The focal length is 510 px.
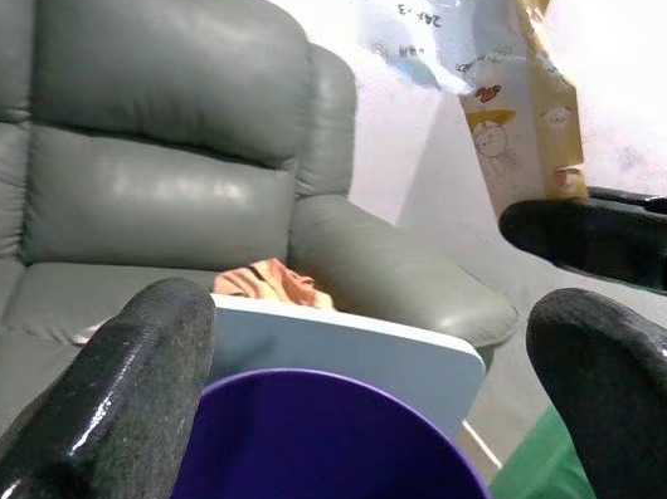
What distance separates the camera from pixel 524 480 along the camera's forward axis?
78.7cm

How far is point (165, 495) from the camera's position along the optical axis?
0.079m

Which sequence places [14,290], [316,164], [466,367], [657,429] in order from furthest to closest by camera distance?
[316,164], [14,290], [466,367], [657,429]

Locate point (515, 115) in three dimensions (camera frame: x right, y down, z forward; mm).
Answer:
(73, -54, 207)

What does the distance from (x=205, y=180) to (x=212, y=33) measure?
0.933 ft

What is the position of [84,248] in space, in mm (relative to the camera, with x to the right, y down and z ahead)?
(-455, -2, 938)

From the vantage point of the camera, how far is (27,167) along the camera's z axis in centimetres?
93.5

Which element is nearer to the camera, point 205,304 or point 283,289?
point 205,304

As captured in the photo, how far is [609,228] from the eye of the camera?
0.192m

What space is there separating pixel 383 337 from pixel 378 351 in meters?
0.017

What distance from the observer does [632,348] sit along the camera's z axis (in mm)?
73

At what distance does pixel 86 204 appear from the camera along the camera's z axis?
0.939m

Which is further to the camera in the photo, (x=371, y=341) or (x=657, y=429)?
(x=371, y=341)

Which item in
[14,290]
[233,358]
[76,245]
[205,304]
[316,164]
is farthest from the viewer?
[316,164]

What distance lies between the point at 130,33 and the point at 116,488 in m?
1.033

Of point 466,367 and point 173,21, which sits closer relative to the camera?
point 466,367

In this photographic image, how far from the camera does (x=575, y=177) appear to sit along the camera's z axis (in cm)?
20.6

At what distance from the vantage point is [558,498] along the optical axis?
0.755m

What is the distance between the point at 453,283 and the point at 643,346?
86.0cm

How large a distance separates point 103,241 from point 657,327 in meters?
0.990

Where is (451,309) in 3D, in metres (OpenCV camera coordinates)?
(0.196, 0.101, 0.851)

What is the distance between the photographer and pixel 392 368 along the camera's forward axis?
55.8 centimetres

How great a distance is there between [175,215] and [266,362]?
1.835ft
